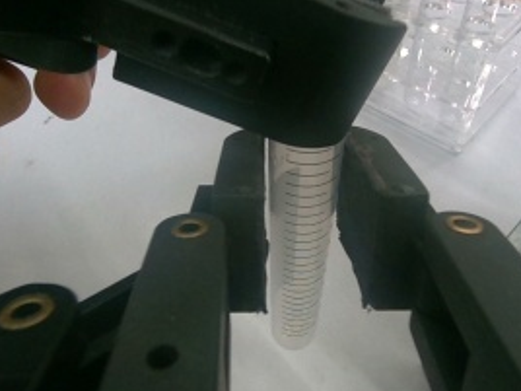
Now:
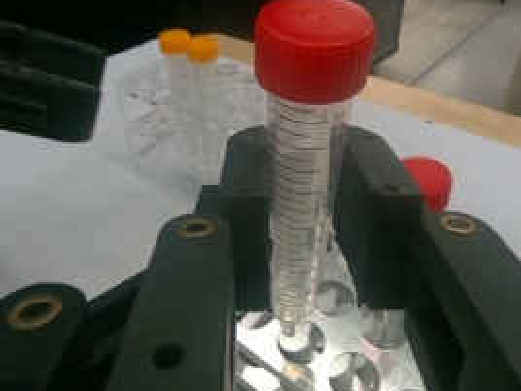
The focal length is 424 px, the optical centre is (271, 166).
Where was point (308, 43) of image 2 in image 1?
moved
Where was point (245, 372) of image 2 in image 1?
hidden
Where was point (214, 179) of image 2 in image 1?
[383, 95]
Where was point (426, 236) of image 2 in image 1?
on the gripper
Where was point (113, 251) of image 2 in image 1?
hidden
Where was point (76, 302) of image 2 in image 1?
on the gripper
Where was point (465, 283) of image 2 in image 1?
on the gripper
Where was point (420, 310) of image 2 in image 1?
on the gripper
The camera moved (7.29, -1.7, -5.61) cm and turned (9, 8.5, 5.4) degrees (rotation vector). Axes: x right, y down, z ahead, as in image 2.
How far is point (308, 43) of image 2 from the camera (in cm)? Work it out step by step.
Same point in image 1: it moved, so can't triangulate
Depth by eye ≈ 5.8 cm
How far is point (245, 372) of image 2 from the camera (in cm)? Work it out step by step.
Same point in image 1: hidden, so can't triangulate
Depth by eye ≈ 18.5 cm
